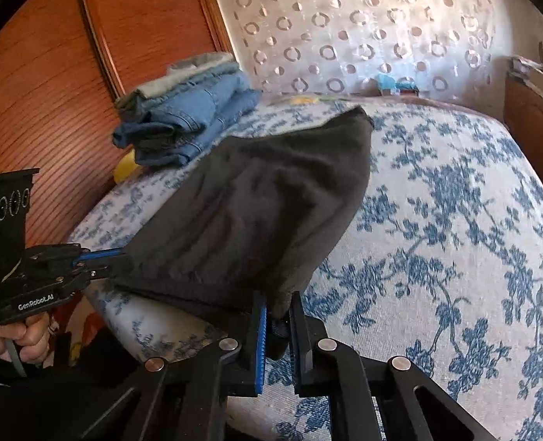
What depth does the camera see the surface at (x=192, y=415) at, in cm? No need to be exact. 4 centimetres
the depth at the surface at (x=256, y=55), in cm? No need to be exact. 183 centimetres
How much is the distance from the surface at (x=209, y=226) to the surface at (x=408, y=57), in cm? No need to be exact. 206 centimetres
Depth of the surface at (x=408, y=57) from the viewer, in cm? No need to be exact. 134 centimetres
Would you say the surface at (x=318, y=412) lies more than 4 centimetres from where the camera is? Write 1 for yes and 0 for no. 1
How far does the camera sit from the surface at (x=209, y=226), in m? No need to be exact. 0.20 metres
